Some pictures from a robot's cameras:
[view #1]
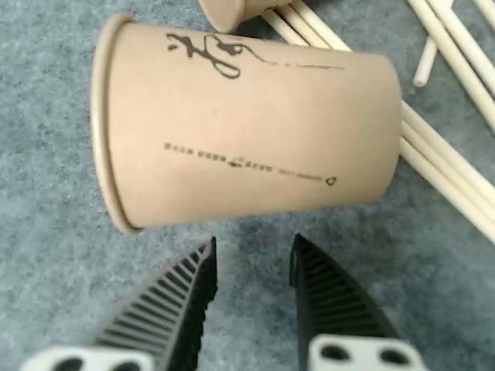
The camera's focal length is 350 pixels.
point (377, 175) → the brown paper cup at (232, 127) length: 1.8 inches
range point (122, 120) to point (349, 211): 3.8 inches
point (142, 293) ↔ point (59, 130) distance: 4.2 inches
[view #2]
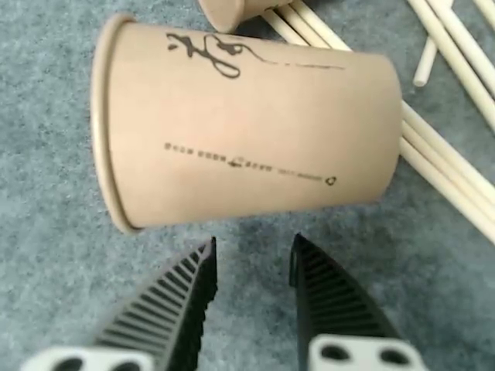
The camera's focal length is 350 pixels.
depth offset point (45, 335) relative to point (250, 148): 2.0 inches
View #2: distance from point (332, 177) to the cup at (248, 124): 1.1 inches
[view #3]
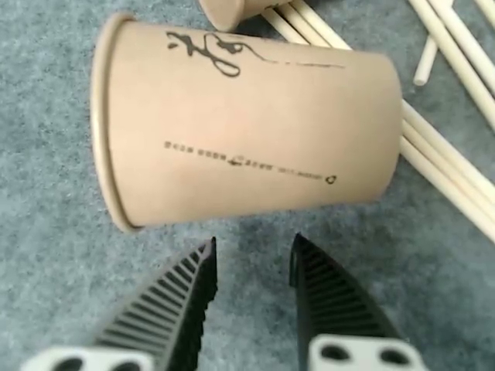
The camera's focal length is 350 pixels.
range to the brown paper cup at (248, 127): 3.6 inches
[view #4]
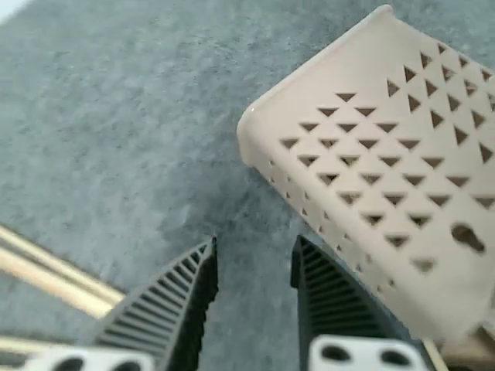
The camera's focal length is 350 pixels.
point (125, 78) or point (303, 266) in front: Point (303, 266)
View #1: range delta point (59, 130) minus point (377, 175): 2.4 inches
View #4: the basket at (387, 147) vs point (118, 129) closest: The basket at (387, 147)
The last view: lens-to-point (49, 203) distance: 11.0 inches
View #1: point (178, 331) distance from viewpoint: 3.2 inches
